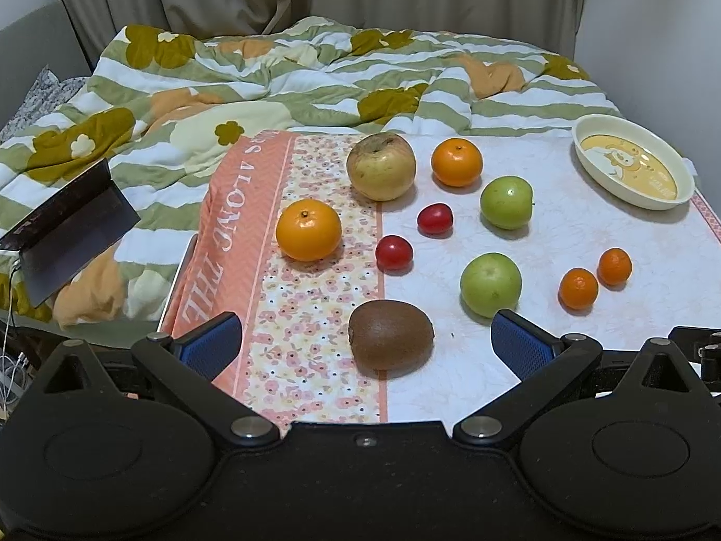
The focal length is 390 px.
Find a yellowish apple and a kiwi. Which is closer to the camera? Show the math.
Yellowish apple: pixel (382, 160), depth ≈ 37.3 cm
Kiwi: pixel (391, 335), depth ≈ 26.4 cm
Comparison: 26.4 < 37.3
Closer: kiwi
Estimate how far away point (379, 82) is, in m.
0.999
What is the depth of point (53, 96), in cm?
94.4
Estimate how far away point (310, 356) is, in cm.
29.1
